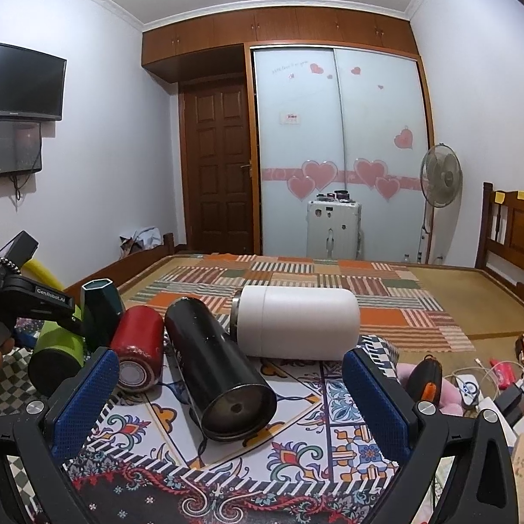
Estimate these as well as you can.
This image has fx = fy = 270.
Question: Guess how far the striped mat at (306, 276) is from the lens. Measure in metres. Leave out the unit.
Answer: 1.083

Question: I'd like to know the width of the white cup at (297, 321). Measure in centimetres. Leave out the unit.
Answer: 7.8

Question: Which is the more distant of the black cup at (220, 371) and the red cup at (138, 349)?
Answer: red cup

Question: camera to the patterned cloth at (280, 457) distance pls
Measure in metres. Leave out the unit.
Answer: 0.171

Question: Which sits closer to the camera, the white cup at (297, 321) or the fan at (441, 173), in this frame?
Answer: white cup

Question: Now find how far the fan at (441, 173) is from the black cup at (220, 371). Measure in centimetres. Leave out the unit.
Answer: 181.8

